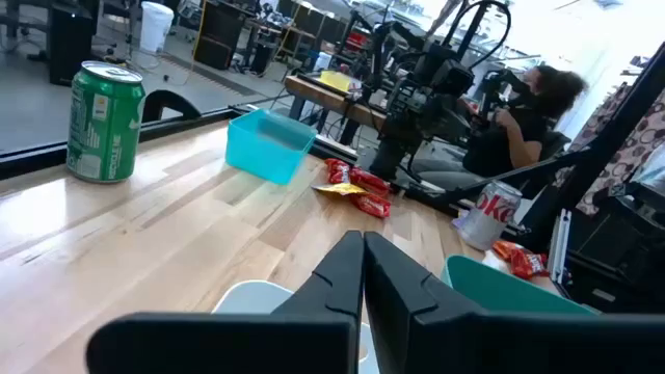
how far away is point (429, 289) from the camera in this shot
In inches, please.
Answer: That's 2.7 inches.
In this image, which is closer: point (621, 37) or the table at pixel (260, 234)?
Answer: The nearer one is the table at pixel (260, 234).
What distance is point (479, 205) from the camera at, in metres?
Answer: Looks like 0.616 metres.
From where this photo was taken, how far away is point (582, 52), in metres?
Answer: I'd say 4.056 metres.
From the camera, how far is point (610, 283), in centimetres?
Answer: The depth is 71.0 centimetres.
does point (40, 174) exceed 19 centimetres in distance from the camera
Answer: yes
